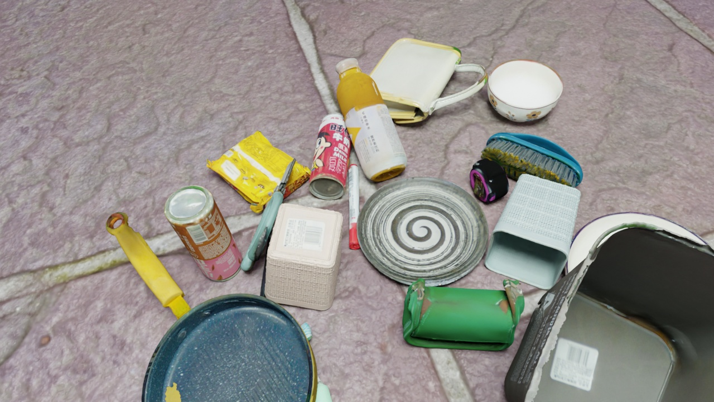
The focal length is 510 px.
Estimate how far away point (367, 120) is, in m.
0.733
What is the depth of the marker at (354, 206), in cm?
74.1
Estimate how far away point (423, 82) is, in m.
0.808
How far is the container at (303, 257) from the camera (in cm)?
63.3
